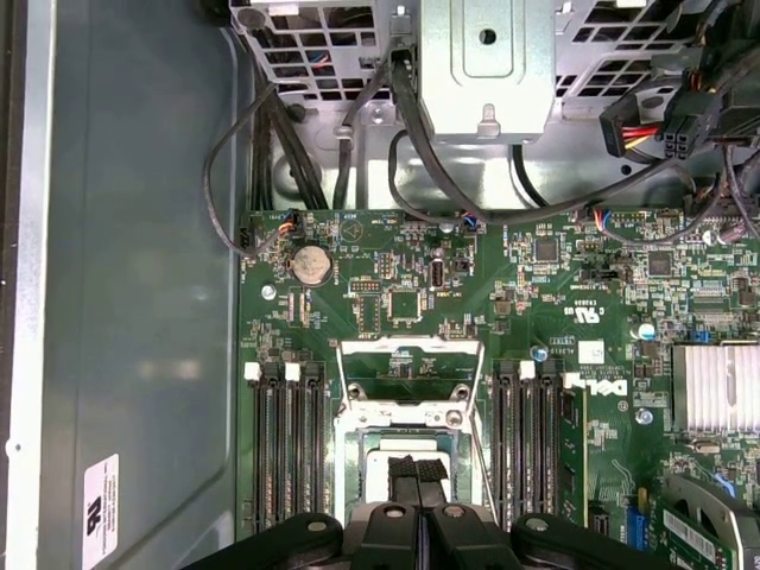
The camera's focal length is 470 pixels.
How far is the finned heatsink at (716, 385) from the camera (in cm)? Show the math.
Actual span ≈ 4.2 cm
Endpoints: (716, 346), (716, 431)
Span in the image = 431 - 346 = 85 px
Distance from the camera = focal length × actual span / span in the image = 470 × 4.2 / 85 = 23.2 cm
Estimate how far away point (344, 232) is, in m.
0.251
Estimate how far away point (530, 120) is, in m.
0.167
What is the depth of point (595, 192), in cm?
23.4
